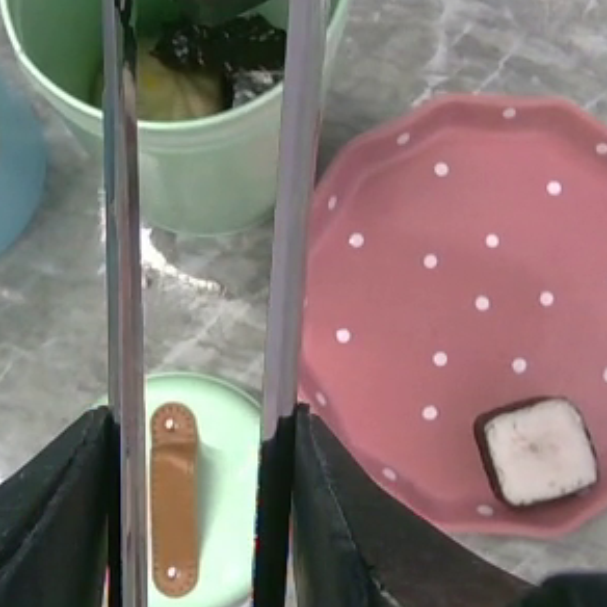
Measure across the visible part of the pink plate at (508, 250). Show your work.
Physical size: about 19.1 cm
Opposite edges: (499, 534), (527, 100)
Size in the image = sqrt((527 - 499)^2 + (534 - 100)^2) = 435 px
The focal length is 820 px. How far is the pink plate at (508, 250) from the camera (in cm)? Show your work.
Distance = focal length * physical size / size in the image = 820 * 19.1 / 435 = 36.0 cm
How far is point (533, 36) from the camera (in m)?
0.390
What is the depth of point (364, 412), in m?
0.369
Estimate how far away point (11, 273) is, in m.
0.391
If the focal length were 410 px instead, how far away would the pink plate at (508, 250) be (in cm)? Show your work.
Distance = focal length * physical size / size in the image = 410 * 19.1 / 435 = 18.0 cm
